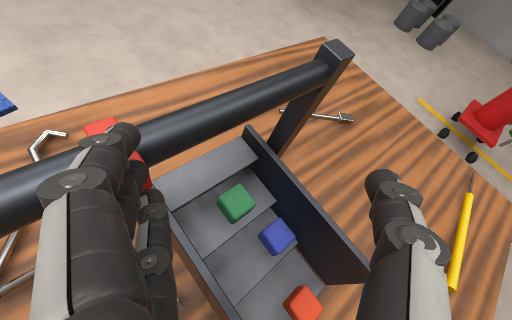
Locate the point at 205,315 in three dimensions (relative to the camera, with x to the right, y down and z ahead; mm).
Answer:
(-89, 273, 393)

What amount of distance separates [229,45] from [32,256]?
225.4 cm

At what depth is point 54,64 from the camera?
1.554 m

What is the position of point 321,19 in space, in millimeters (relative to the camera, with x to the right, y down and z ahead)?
(901, -1932, 3073)

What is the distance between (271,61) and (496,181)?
293.0cm

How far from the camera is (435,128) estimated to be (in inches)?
98.57

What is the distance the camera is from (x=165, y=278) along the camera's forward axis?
0.092 m

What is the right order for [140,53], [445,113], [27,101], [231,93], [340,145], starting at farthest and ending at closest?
1. [445,113]
2. [140,53]
3. [27,101]
4. [340,145]
5. [231,93]

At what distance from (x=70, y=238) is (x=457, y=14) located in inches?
279.99

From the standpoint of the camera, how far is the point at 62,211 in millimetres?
57

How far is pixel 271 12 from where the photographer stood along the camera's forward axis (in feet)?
9.120

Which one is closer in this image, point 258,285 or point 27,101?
point 258,285

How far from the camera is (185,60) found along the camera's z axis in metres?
1.934

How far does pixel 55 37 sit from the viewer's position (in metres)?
1.671

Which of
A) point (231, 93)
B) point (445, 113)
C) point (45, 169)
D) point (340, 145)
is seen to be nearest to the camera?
point (45, 169)

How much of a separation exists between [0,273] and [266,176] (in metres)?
0.444

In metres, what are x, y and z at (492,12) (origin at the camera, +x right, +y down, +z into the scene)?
(4.654, -2.903, 4.398)

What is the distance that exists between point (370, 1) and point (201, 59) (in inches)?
147.52

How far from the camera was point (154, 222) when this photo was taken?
0.383 feet

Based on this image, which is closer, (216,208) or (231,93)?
(231,93)

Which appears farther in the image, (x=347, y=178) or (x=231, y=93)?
(x=347, y=178)

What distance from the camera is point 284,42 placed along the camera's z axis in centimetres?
251.9

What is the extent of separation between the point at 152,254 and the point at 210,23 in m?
2.675
